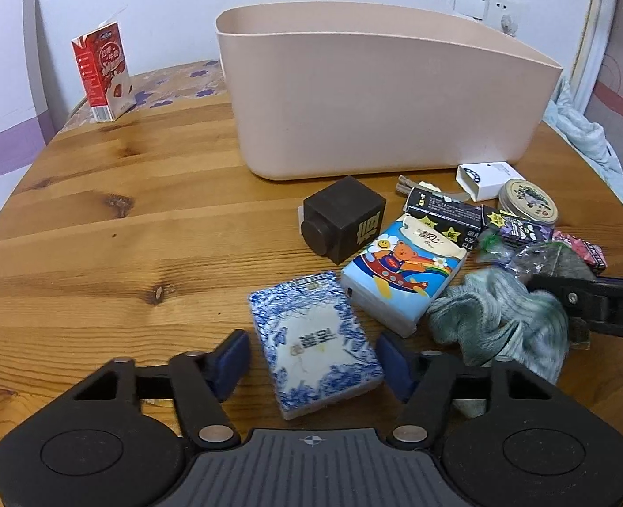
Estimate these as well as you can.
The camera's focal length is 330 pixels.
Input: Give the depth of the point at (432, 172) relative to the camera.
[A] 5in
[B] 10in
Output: B
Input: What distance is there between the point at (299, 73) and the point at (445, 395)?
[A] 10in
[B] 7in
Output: B
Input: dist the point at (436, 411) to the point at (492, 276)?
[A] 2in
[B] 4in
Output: B
